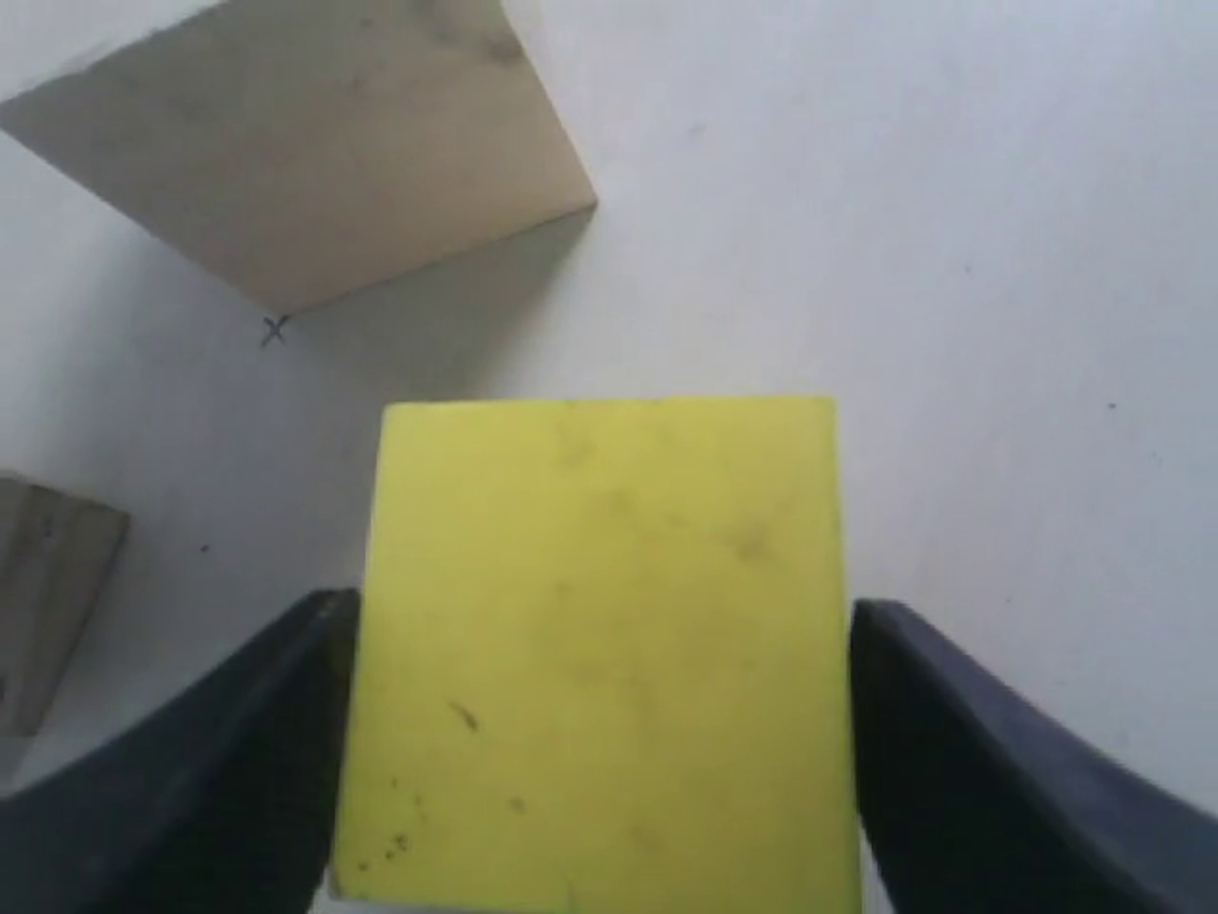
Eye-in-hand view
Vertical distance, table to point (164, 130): 61 mm.
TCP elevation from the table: 53 mm.
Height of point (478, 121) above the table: 33 mm.
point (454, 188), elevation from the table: 20 mm.
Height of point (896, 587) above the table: 0 mm.
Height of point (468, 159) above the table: 25 mm.
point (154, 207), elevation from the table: 46 mm.
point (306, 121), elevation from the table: 50 mm.
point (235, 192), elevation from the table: 42 mm.
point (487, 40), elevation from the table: 50 mm.
